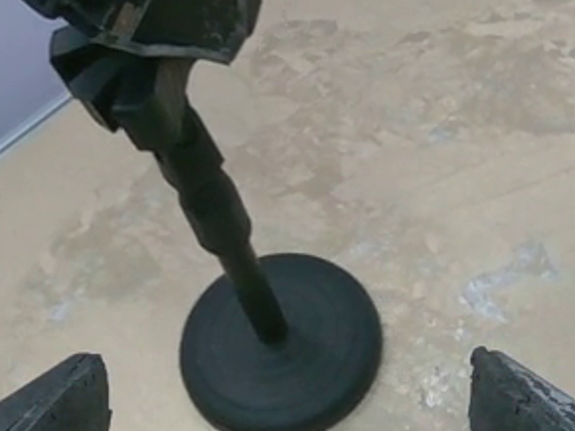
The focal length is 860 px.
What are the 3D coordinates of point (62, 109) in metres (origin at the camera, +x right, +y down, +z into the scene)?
(-0.169, -0.079, 0.651)

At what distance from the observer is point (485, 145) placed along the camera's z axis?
0.528 meters

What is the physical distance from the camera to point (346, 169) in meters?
0.541

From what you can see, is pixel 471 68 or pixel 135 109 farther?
pixel 471 68

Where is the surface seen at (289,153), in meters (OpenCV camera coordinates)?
(0.002, -0.040, 0.562)

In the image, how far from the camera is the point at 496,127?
0.535 metres

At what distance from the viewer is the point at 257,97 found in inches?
23.76

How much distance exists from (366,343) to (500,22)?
0.886ft

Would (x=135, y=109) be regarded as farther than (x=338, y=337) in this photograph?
No

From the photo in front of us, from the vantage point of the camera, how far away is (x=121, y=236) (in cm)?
55.0

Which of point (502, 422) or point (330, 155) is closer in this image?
point (502, 422)

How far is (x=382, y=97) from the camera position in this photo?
57.5cm

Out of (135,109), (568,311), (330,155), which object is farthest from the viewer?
(330,155)

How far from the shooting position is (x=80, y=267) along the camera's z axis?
54.1 cm

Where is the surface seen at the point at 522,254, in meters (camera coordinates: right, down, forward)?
(0.129, 0.022, 0.471)

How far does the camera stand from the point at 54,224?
0.571m

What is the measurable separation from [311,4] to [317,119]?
12.4cm

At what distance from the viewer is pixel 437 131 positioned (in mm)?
544

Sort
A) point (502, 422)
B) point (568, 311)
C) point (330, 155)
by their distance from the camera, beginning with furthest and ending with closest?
point (330, 155) → point (568, 311) → point (502, 422)

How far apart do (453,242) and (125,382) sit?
0.201m

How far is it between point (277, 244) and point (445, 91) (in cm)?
15.4

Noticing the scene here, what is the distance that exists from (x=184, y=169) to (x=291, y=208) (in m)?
0.211

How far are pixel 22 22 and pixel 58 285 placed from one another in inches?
9.45
